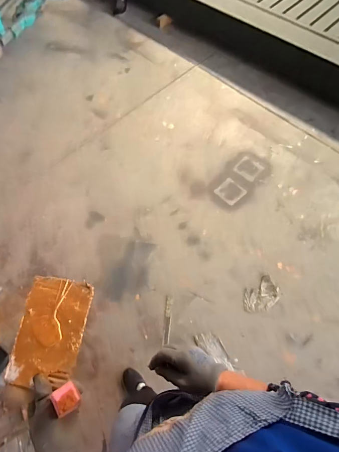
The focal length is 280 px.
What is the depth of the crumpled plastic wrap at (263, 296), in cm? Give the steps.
Edges: (262, 274), (262, 311)
Real size ≈ 19.8 cm
Size in pixels = 311 − 274 = 37 px
Distance = focal length × real size / size in pixels = 280 × 19.8 / 37 = 149.8 cm
